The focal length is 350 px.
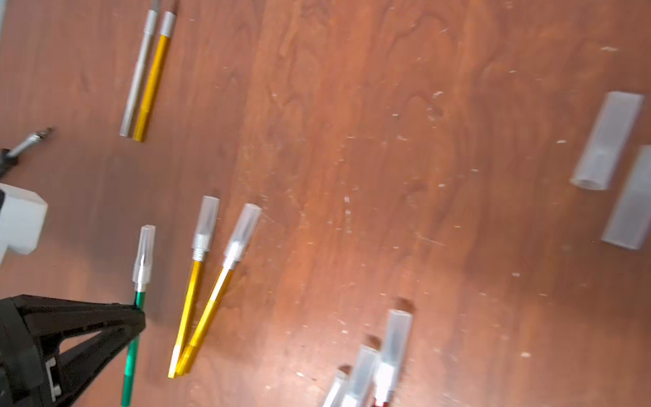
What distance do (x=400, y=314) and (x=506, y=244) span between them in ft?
0.21

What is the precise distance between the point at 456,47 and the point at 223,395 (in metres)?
0.26

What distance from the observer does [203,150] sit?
282mm

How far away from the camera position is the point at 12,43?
470mm

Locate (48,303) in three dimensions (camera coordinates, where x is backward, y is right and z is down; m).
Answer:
(-0.219, -0.192, 0.065)

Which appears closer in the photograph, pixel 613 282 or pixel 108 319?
pixel 613 282

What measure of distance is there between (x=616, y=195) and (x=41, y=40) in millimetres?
593

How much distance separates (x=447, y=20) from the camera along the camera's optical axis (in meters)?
0.22

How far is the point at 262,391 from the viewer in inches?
9.12

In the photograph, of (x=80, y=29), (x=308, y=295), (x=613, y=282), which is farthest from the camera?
(x=80, y=29)

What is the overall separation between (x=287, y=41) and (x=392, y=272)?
0.17 m

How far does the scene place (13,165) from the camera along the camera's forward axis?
0.43 meters

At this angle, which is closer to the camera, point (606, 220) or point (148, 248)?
point (606, 220)

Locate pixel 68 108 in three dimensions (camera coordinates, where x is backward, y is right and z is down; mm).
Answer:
(-383, -298, -102)

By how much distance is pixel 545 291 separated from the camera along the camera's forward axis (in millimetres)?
178

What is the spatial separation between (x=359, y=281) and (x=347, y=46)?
0.14 meters

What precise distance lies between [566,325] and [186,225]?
9.96 inches

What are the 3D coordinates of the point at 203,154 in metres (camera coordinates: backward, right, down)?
(-0.282, -0.102, -0.036)

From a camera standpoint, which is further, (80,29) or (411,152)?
(80,29)

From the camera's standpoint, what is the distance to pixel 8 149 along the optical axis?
1.389 ft

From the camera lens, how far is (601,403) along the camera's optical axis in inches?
6.48

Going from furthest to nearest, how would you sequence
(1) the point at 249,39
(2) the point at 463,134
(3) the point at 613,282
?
(1) the point at 249,39
(2) the point at 463,134
(3) the point at 613,282

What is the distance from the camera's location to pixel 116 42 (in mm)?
354
